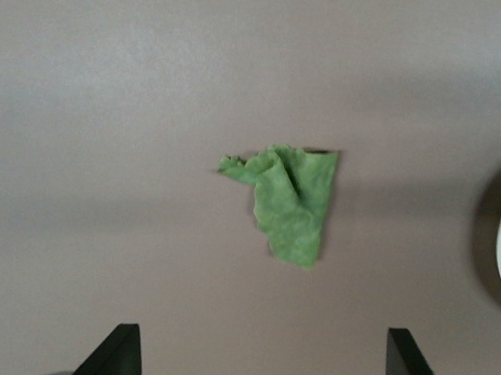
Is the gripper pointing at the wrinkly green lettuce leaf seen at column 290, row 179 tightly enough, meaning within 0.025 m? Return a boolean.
False
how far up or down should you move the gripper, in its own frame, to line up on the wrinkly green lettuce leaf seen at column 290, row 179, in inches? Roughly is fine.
The gripper should go 2 in up.
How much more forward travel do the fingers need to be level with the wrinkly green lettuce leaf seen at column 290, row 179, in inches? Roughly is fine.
Close to 8 in.
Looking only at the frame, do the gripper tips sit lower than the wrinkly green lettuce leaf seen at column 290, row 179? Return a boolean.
True.
